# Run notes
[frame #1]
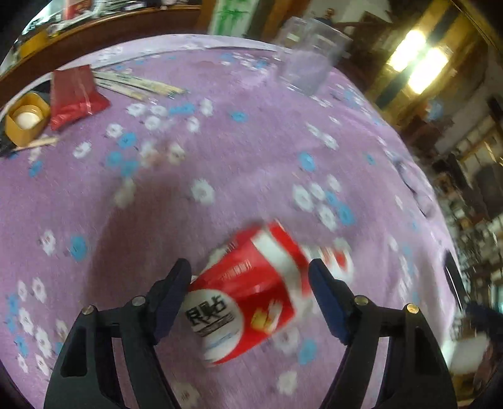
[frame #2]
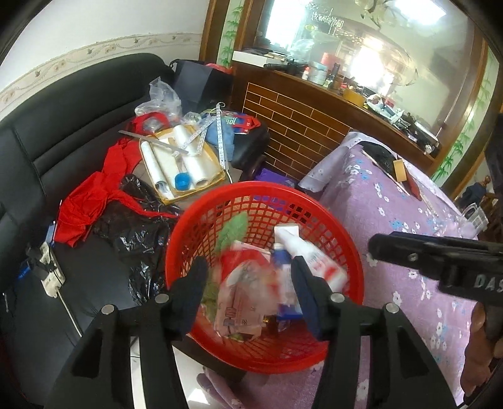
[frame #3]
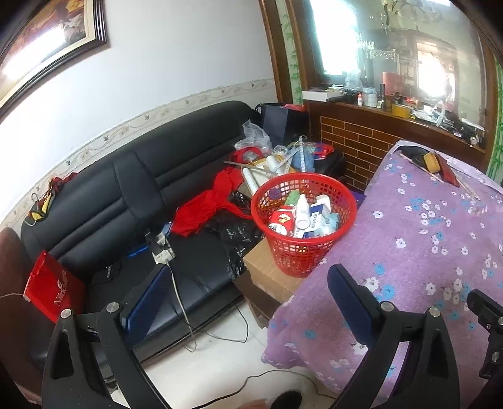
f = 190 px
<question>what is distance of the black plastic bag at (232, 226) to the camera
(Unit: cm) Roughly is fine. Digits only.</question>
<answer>83</answer>
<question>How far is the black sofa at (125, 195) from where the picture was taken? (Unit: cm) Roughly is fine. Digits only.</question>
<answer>85</answer>
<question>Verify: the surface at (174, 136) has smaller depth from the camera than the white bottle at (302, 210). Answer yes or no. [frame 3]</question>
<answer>No.</answer>
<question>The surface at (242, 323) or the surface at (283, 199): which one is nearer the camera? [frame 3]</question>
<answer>surface at (283, 199)</answer>
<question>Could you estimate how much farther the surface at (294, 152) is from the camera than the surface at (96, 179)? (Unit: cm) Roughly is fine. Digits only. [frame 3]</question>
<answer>33</answer>
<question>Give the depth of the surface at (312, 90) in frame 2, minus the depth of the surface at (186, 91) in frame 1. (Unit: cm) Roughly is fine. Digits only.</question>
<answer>53</answer>
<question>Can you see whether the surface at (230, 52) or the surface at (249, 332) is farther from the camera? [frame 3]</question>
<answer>surface at (230, 52)</answer>
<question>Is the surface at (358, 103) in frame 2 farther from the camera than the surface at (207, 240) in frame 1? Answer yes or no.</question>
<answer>Yes.</answer>
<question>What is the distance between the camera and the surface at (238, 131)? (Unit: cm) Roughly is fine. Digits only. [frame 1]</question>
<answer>20</answer>
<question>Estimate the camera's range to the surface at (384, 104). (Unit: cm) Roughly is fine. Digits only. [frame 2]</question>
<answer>69</answer>
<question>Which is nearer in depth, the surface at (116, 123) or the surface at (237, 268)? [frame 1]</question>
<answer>surface at (237, 268)</answer>
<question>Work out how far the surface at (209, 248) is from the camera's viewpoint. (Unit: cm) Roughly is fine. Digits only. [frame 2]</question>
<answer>24</answer>
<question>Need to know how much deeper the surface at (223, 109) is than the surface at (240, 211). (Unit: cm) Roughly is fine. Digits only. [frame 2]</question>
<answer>69</answer>
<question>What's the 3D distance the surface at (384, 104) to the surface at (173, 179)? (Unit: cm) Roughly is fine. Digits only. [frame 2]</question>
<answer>103</answer>
